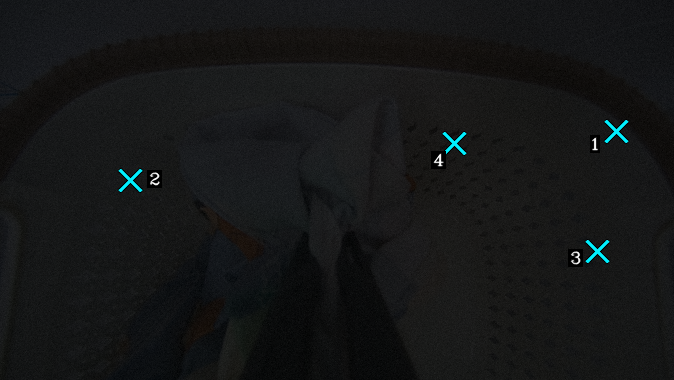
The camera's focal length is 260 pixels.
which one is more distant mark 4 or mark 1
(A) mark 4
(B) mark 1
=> A
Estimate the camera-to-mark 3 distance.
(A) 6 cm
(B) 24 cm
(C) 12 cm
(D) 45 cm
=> C
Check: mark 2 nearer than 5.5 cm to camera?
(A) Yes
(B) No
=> B
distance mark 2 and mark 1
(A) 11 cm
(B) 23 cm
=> B
